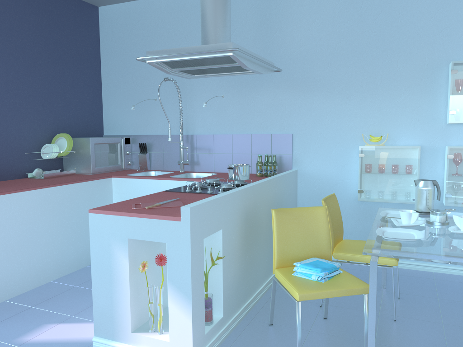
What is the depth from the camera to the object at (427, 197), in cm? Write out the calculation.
Opposite edges: (427, 179), (427, 212)
Physical span parallel to the image plane: about 22.1 cm
Span in pixels = 212 - 179 = 33 px
Focal length: about 400 px
Distance = focal length * physical span / span in pixels = 400 * 22.1 / 33 = 267.9 cm
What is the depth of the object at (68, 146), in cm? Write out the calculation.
Opposite edges: (66, 133), (66, 155)
Physical span parallel to the image plane: about 20.8 cm
Span in pixels = 155 - 133 = 22 px
Distance = focal length * physical span / span in pixels = 400 * 20.8 / 22 = 378.2 cm
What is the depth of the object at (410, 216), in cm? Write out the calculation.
Opposite edges: (399, 213), (419, 213)
Physical span parallel to the image plane: about 11.3 cm
Span in pixels = 419 - 399 = 20 px
Distance = focal length * physical span / span in pixels = 400 * 11.3 / 20 = 226.0 cm
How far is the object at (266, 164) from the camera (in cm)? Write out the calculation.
Opposite edges: (266, 154), (265, 176)
Physical span parallel to the image plane: about 20.0 cm
Span in pixels = sqrt((266 - 265)^2 + (176 - 154)^2) = 22 px
Distance = focal length * physical span / span in pixels = 400 * 20.0 / 22 = 363.6 cm
